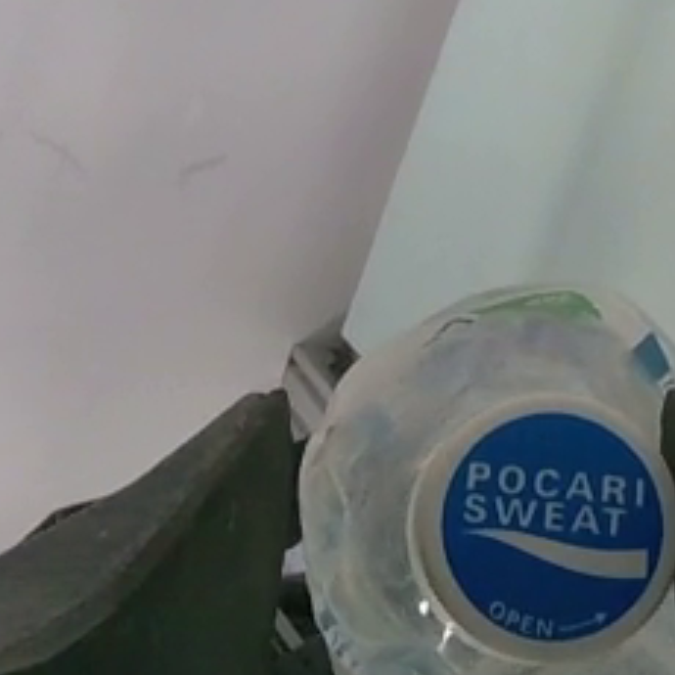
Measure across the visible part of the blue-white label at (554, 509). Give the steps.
Actual span ~ 2.8 cm
Edges: (554, 415), (554, 641)
Span in the image = 641 - 415 = 226 px
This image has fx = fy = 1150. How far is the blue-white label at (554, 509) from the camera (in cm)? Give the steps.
Distance from the camera = focal length * actual span / span in the image = 1150 * 2.8 / 226 = 14.2 cm
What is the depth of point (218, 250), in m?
0.83
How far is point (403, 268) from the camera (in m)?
0.78
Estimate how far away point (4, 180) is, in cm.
73.5
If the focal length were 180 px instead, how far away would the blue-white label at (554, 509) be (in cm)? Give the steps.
Distance from the camera = focal length * actual span / span in the image = 180 * 2.8 / 226 = 2.2 cm
